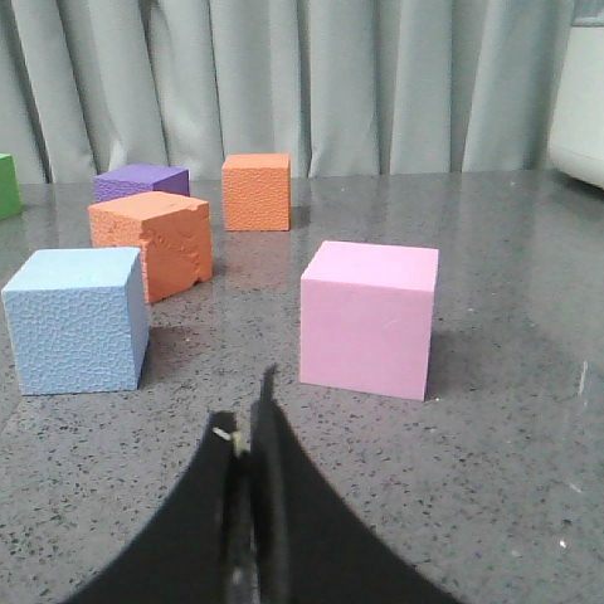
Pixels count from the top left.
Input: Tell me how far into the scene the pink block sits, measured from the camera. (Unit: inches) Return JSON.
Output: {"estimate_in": 11.5}
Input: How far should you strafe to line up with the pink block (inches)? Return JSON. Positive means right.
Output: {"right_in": 2.3}
